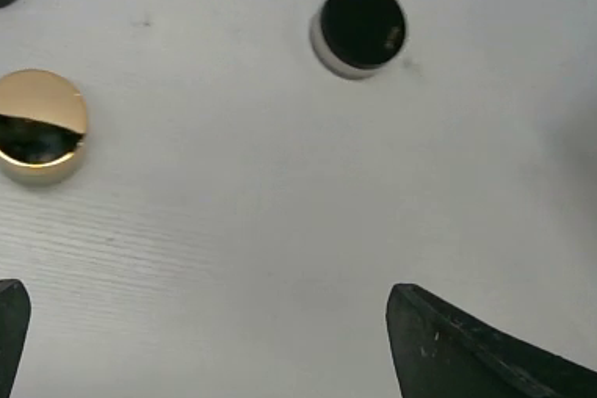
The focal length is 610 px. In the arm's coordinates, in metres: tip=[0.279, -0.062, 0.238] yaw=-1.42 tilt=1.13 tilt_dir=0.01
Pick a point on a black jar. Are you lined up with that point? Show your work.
Black jar: pixel (359, 27)
Spot straight below the gripper: (113, 334)
Error right in the image ~ 0.149 m
Error up in the image ~ 0.203 m
Image right, in the arm's axes = (cos(yaw), sin(yaw)) = (cos(-1.42), sin(-1.42)) = (0.150, -0.989)
Image up, in the arm's axes = (-sin(yaw), cos(yaw)) = (0.989, 0.150)
Move = error right * image right + error up * image up = 0.149 * (0.150, -0.989) + 0.203 * (0.989, 0.150) = (0.223, -0.117) m
Target = tip + move = (0.279, -0.062) + (0.223, -0.117) = (0.502, -0.179) m
Length of the move = sqrt(0.223**2 + (-0.117)**2) = 0.252 m
Lined up (within 0.02 m)? 0.252 >= 0.02, so no
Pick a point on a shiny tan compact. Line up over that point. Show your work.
Shiny tan compact: pixel (33, 126)
Spot straight below the gripper: (113, 334)
Error right in the image ~ -0.051 m
Error up in the image ~ 0.105 m
Image right, in the arm's axes = (cos(yaw), sin(yaw)) = (cos(-1.42), sin(-1.42)) = (0.150, -0.989)
Image up, in the arm's axes = (-sin(yaw), cos(yaw)) = (0.989, 0.150)
Move = error right * image right + error up * image up = -0.051 * (0.150, -0.989) + 0.105 * (0.989, 0.150) = (0.096, 0.066) m
Target = tip + move = (0.279, -0.062) + (0.096, 0.066) = (0.375, 0.004) m
Length of the move = sqrt(0.096**2 + 0.066**2) = 0.116 m
Lined up already (within 0.02 m)? 0.116 >= 0.02, so no
